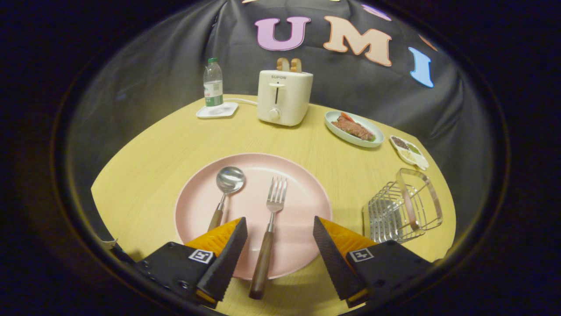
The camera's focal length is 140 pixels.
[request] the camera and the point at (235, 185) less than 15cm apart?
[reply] no
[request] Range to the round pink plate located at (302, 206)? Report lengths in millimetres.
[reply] 200
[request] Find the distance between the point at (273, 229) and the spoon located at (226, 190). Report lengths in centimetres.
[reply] 9.6
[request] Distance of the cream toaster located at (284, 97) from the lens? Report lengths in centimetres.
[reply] 31.9
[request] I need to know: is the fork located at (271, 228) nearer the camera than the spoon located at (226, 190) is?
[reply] yes
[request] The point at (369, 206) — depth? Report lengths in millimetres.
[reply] 191
